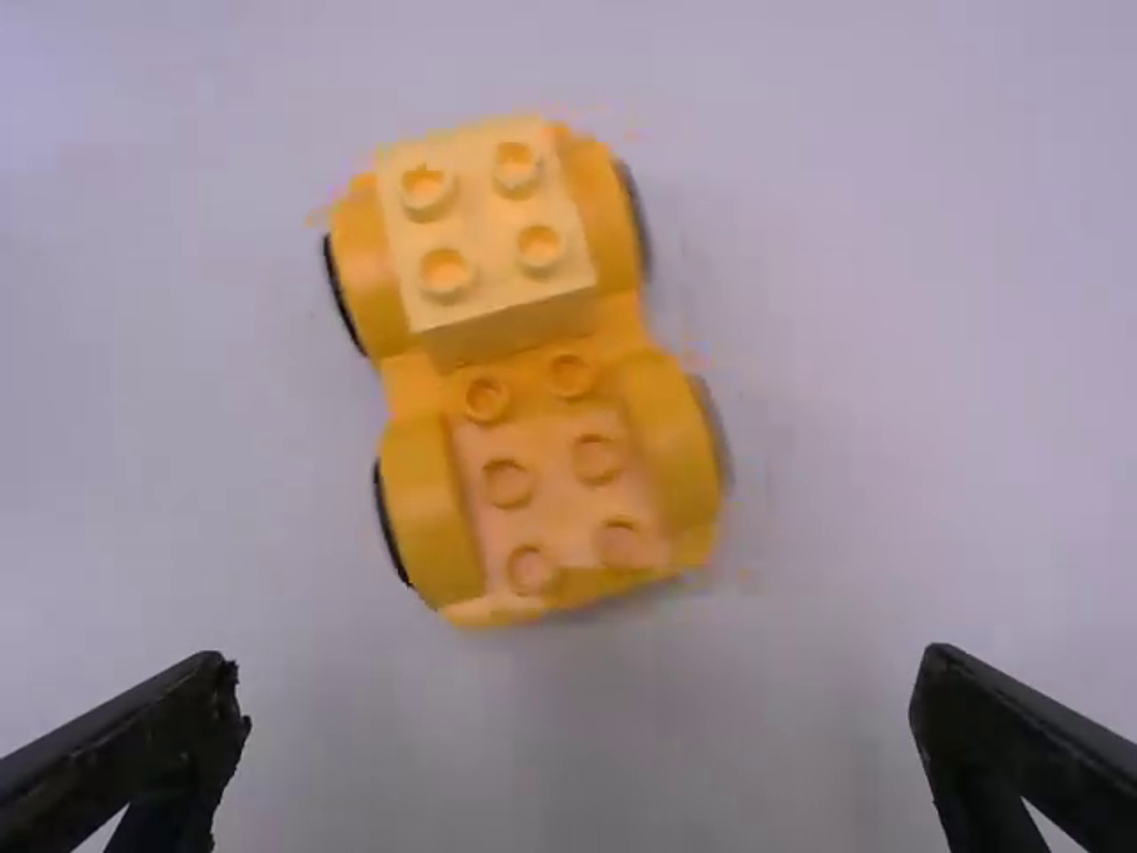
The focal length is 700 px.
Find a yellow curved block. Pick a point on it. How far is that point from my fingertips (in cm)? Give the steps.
Where the fingertips would meet: at (575, 690), depth: about 9.5 cm
Yellow curved block: at (555, 484), depth: about 12.6 cm
Ahead = object depth - fingertip depth = 12.6 - 9.5 = 3.1 cm
Right of the fingertips: about -0.3 cm
Down from the fingertips: about -2.6 cm
Total distance = sqrt(ahead^2 + right^2 + down^2) = sqrt(3.1^2 + (-0.3)^2 + (-2.6)^2) = 4.1 cm
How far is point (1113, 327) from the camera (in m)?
0.156
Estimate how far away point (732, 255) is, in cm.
16.2
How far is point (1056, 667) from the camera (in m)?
0.137
